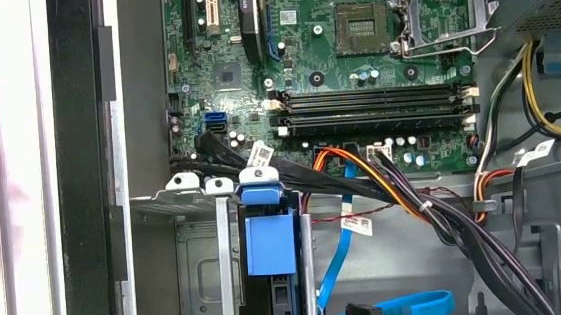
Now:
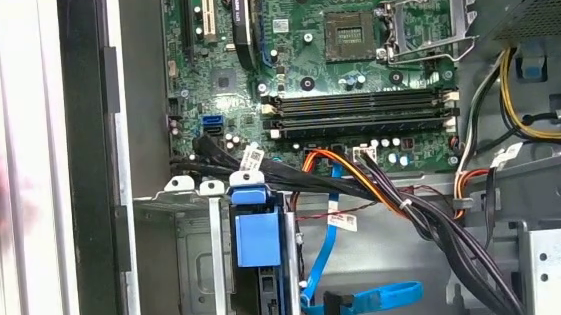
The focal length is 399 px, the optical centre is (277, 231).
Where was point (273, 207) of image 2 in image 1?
[286, 208]
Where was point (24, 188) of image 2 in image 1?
[12, 188]
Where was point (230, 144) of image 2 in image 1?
[234, 142]
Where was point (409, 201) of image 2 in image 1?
[429, 203]
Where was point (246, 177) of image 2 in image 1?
[258, 174]
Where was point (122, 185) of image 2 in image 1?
[118, 183]
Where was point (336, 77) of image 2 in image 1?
[347, 72]
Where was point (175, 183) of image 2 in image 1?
[178, 181]
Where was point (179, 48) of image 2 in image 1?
[180, 40]
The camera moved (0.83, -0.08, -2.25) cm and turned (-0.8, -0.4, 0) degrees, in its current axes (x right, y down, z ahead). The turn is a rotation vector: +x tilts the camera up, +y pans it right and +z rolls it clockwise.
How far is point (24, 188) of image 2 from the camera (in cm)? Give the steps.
In image 1: (12, 188)
Lens distortion: small
Without the rotation = (12, 188) rotated by (0.8, 0.4, 0) degrees = (16, 183)
Shift in x = 16 - 24 = -8 px, too small to triangulate
Depth: about 36.5 cm
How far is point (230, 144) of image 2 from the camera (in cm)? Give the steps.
In image 1: (234, 142)
Lens distortion: small
Without the rotation = (234, 142) rotated by (0.8, 0.4, 0) degrees = (237, 136)
Shift in y = 136 - 144 = -8 px, too small to triangulate
Depth: about 33.1 cm
